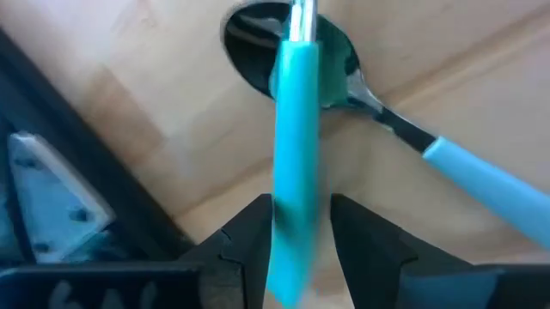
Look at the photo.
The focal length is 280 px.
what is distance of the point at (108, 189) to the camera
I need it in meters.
0.132
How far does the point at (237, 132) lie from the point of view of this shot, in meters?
0.112
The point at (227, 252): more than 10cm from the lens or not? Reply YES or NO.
NO
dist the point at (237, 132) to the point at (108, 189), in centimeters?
7.2
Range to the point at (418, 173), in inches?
3.8
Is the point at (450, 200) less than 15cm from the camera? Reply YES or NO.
YES
